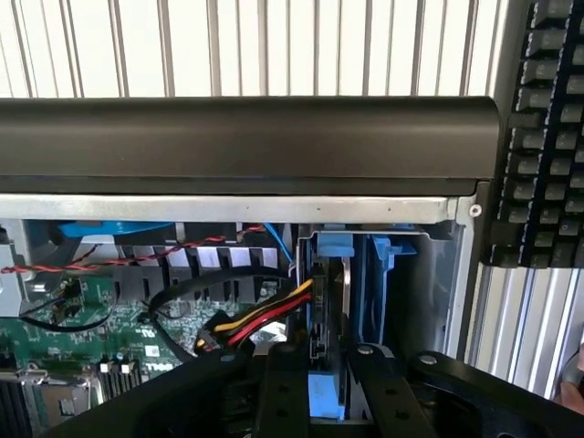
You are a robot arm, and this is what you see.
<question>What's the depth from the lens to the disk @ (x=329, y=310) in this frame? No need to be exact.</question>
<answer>0.18m</answer>
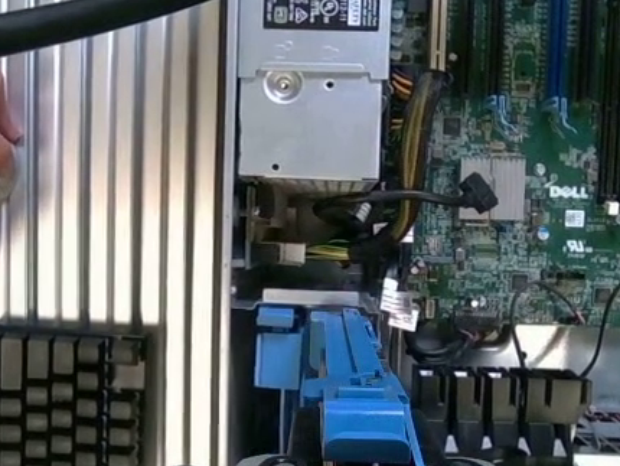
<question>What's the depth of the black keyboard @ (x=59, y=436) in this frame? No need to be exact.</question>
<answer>0.39m</answer>
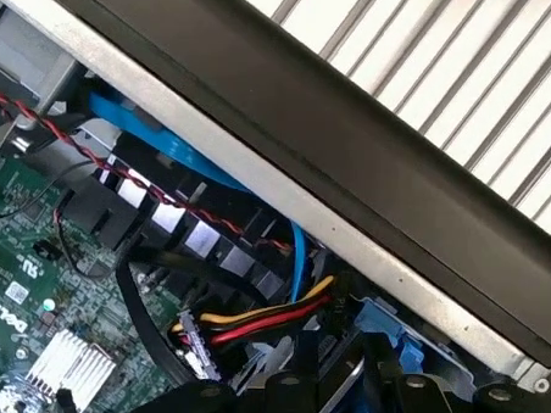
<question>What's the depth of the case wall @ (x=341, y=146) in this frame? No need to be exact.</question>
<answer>0.15m</answer>
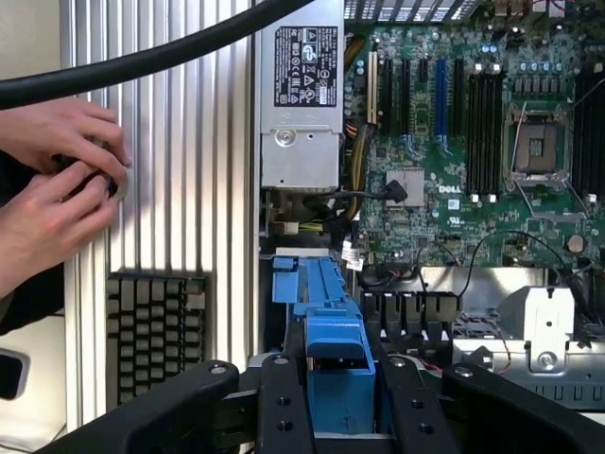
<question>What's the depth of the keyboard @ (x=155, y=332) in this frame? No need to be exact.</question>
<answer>0.46m</answer>
